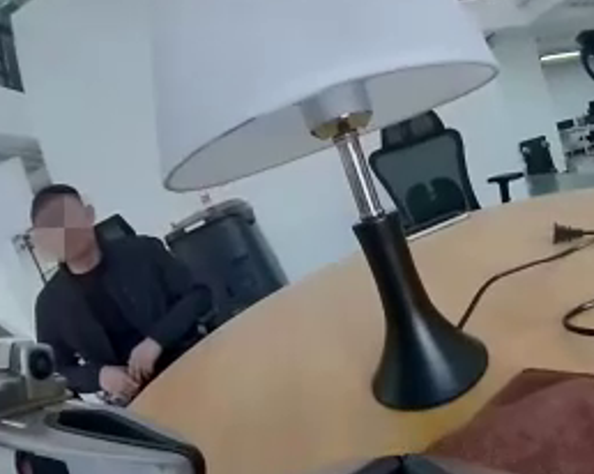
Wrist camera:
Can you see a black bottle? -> No.
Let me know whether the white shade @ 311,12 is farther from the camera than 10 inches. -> No.
